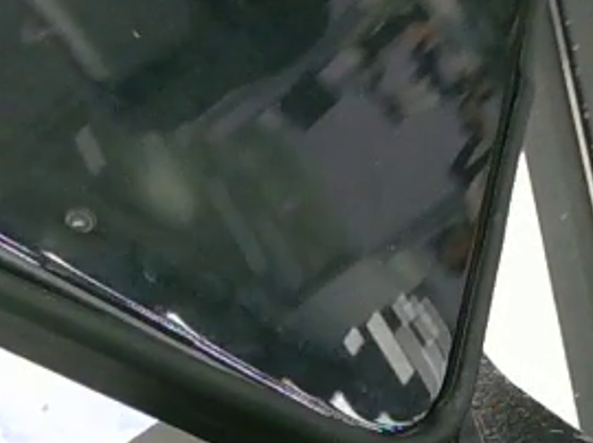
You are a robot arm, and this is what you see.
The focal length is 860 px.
I'd like to know the distance between the spot at (453, 301) and the spot at (396, 336). Give it in centimeters.
~1.1 cm
Who is nearer to the camera, the spot at (174, 86) or the spot at (455, 117)?
the spot at (174, 86)
From where this photo was taken, how far away is the spot at (231, 207)? Give it in centimeters.
~9.3 cm
Camera distance of the spot at (453, 301)? Give it in centimeters.
~10.1 cm
Depth estimate for the spot at (280, 248), please. Give it in centimeters.
~9.3 cm
Checking: how far is the spot at (396, 336) from my camera right now? Give it in centimeters.
~9.4 cm
Find the distance between the spot at (229, 314) and the camera. Give it in centimeters.
~8.5 cm
